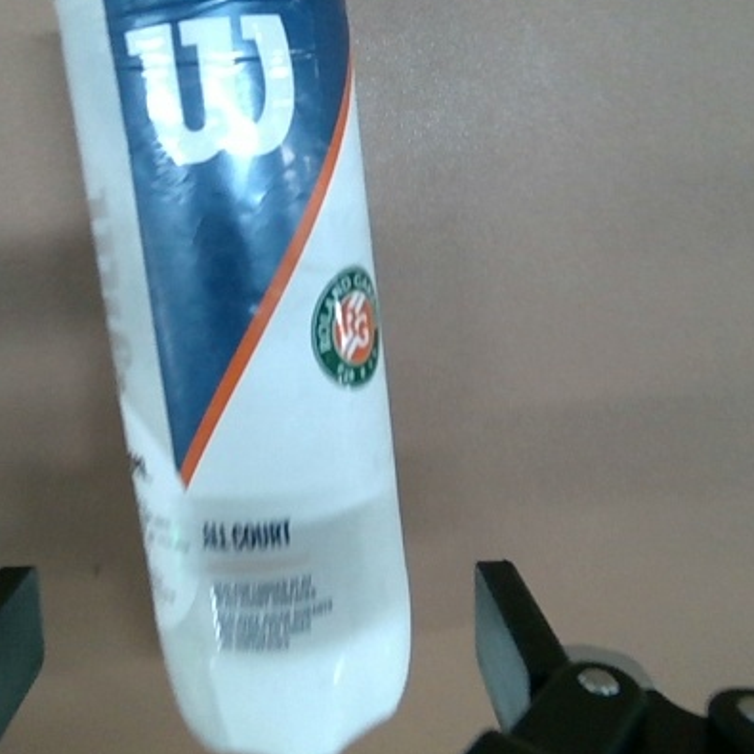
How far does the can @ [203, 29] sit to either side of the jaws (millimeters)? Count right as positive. -12
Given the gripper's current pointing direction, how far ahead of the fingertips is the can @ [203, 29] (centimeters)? 0.9
